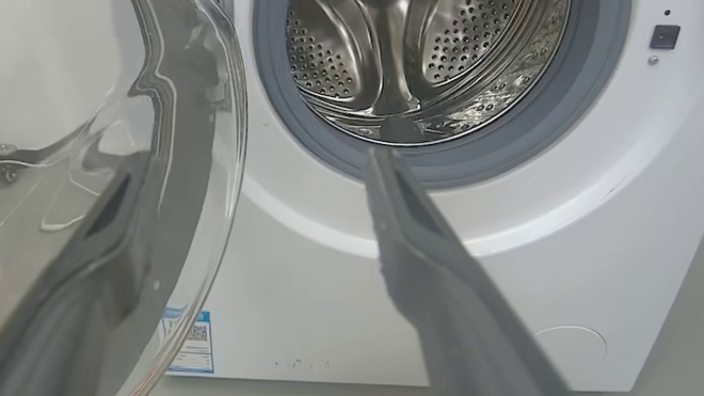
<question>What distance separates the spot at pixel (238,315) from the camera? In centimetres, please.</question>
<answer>around 64.2 centimetres</answer>
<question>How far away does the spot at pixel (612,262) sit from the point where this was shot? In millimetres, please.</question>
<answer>around 625 millimetres</answer>
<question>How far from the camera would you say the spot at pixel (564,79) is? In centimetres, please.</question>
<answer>around 54.3 centimetres</answer>
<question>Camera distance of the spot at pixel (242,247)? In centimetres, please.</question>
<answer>around 58.5 centimetres</answer>
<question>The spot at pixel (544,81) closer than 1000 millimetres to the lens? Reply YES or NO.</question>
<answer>YES</answer>
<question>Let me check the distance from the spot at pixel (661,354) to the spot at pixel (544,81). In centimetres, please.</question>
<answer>around 51.0 centimetres</answer>
